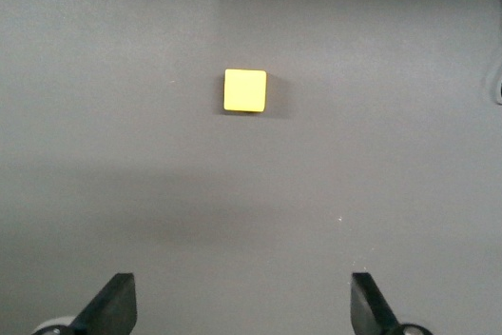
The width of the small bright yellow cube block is 5.1 centimetres.
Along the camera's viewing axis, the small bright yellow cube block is 46.3 centimetres out.
